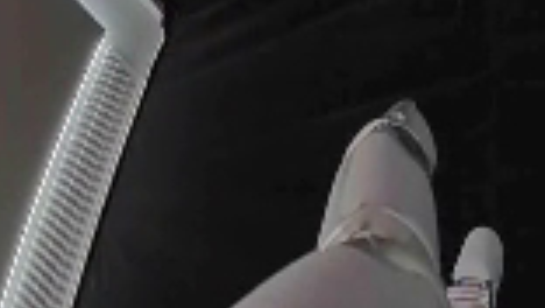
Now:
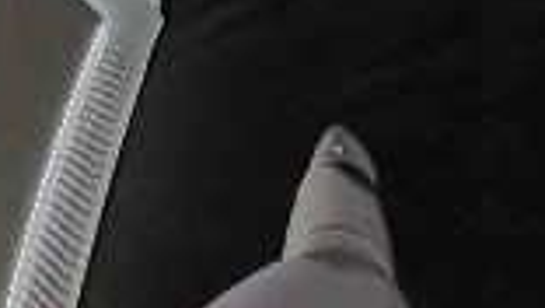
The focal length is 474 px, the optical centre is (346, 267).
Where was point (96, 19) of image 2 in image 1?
[98, 31]
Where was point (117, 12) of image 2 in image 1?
[119, 25]
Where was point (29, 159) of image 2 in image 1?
[25, 168]
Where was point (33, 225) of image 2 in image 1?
[26, 236]
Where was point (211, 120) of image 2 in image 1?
[210, 140]
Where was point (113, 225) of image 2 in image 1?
[108, 240]
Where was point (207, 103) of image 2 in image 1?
[207, 122]
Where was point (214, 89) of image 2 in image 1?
[214, 108]
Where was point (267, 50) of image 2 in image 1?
[268, 72]
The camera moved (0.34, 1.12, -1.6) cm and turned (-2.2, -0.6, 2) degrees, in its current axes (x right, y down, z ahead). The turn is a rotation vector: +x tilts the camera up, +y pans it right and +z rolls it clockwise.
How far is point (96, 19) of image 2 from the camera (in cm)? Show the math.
In image 1: (98, 31)
Lens distortion: too large to triangulate
Depth ≈ 157.7 cm
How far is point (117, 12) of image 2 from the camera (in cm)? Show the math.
In image 1: (119, 25)
Lens distortion: too large to triangulate
Depth ≈ 166.5 cm
